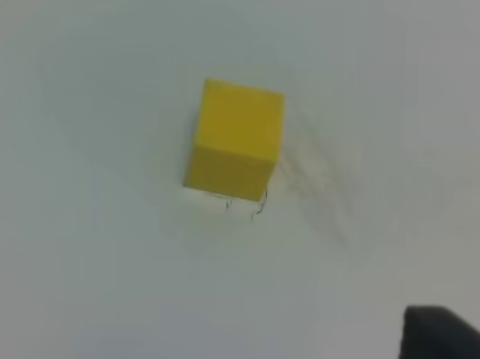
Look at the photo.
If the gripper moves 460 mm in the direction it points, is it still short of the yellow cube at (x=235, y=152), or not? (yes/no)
no

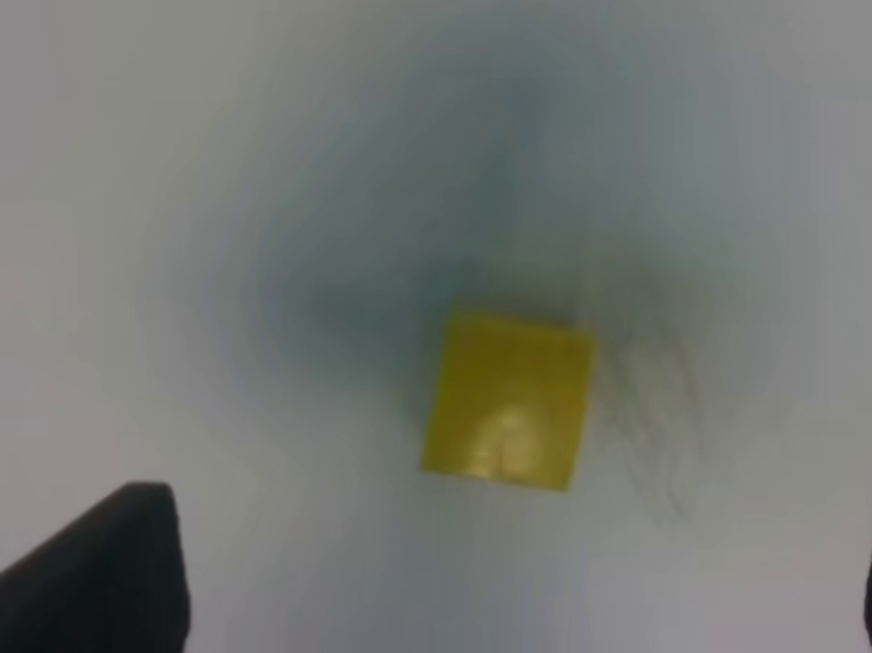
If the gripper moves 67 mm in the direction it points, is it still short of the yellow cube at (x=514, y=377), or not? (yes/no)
yes

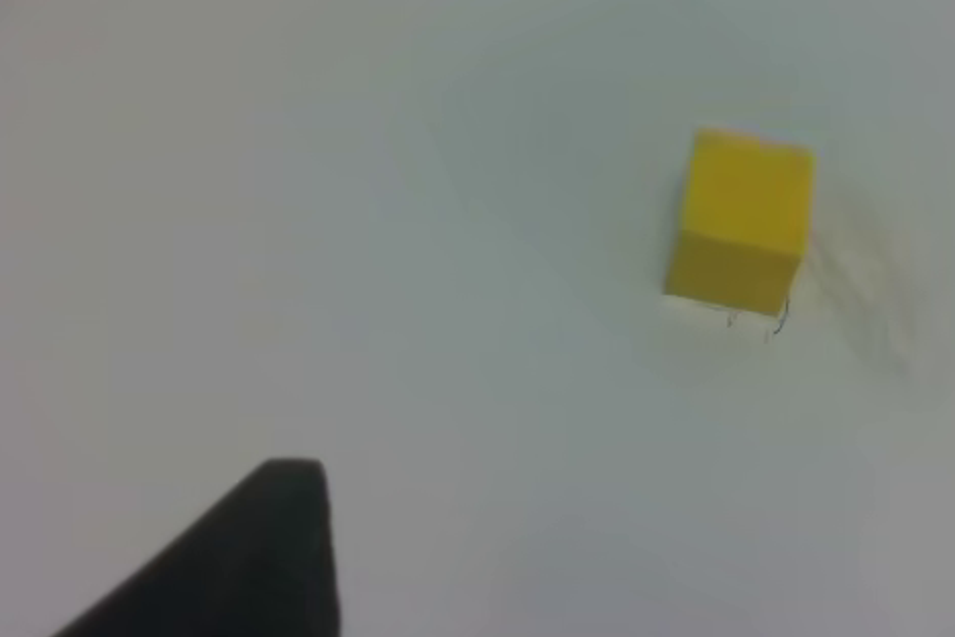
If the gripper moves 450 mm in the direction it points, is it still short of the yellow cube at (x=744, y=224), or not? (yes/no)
no

